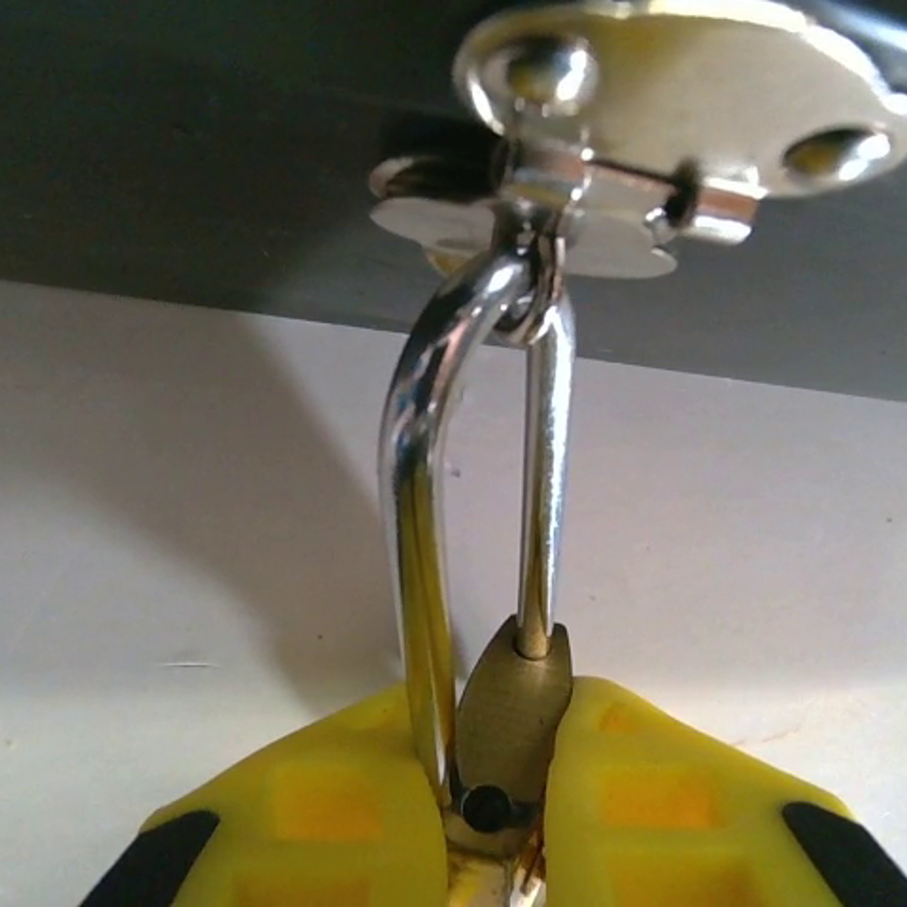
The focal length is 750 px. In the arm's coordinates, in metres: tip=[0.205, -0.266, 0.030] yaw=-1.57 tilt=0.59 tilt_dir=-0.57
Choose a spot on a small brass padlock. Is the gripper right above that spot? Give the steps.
Small brass padlock: pixel (520, 703)
Where the gripper would land: (499, 728)
Offset right in the picture ≈ 0.000 m
Offset up in the picture ≈ 0.006 m
Picture right, in the arm's axes = (cos(yaw), sin(yaw)) = (cos(-1.57), sin(-1.57)) = (0.001, -1.000)
Picture up, in the arm's axes = (-sin(yaw), cos(yaw)) = (1.000, 0.001)
Move = offset right × picture right + offset up × picture up = 0.000 × (0.001, -1.000) + 0.006 × (1.000, 0.001) = (0.006, 0.000) m
Target = tip + move = (0.205, -0.266) + (0.006, 0.000) = (0.211, -0.266) m
Length of the move = √(0.006² + 0.000²) = 0.006 m
Lined up (within 0.02 m)? 0.006 < 0.02, so yes
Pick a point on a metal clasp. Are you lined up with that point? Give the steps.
Metal clasp: pixel (673, 106)
Where the gripper would land: (499, 728)
Offset right in the picture ≈ -0.006 m (measured in the arm's xy plane; from this camera angle, the point appears right of the landing spot)
Offset up in the picture ≈ 0.055 m
Picture right, in the arm's axes = (cos(yaw), sin(yaw)) = (cos(-1.57), sin(-1.57)) = (0.001, -1.000)
Picture up, in the arm's axes = (-sin(yaw), cos(yaw)) = (1.000, 0.001)
Move = offset right × picture right + offset up × picture up = -0.006 × (0.001, -1.000) + 0.055 × (1.000, 0.001) = (0.055, 0.006) m
Target = tip + move = (0.205, -0.266) + (0.055, 0.006) = (0.260, -0.260) m
Length of the move = √(0.055² + 0.006²) = 0.055 m
Lined up (within 0.02 m)? 0.055 ≥ 0.02, so no
